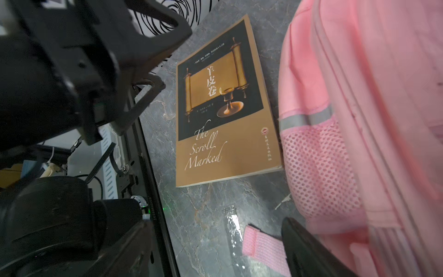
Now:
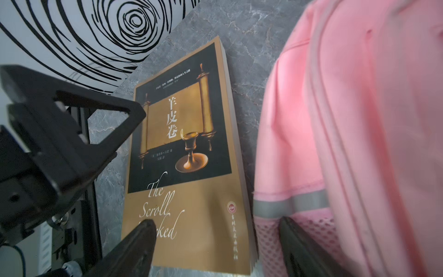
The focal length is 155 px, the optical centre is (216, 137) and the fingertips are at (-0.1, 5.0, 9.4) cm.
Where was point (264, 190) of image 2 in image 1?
[287, 109]
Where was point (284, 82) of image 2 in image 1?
[296, 37]
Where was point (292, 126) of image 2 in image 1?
[304, 70]
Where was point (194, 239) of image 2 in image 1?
[237, 157]
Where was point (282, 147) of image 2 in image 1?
[297, 83]
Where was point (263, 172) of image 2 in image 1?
[285, 98]
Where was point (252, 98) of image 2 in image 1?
[276, 59]
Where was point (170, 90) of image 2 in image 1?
[208, 61]
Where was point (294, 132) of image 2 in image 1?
[306, 74]
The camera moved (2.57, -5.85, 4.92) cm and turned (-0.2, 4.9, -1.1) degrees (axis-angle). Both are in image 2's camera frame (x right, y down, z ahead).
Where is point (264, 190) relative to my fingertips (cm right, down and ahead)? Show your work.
Match in image 1: (287, 109)
Lens distortion: small, but non-square pixels can throw off triangulation
Depth by eye ~ 10.0 cm
Right of the camera ~ 3.1 cm
Down from the camera ~ 3.2 cm
Offset = (right, down, depth) - fingertips = (3.1, 3.2, 10.0) - (-0.1, 5.0, 9.4) = (3.2, -1.8, 0.6) cm
Would closing now pinch that exact spot? maybe
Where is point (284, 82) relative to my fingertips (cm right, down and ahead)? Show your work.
Match in image 1: (296, 37)
Lens distortion: small, but non-square pixels can throw off triangulation
Depth by eye ~ 11.2 cm
Right of the camera ~ 4.9 cm
Down from the camera ~ -3.7 cm
Offset = (right, down, depth) - fingertips = (4.9, -3.7, 11.2) - (-0.1, 5.0, 9.4) = (5.0, -8.7, 1.8) cm
Would closing now pinch that exact spot? no
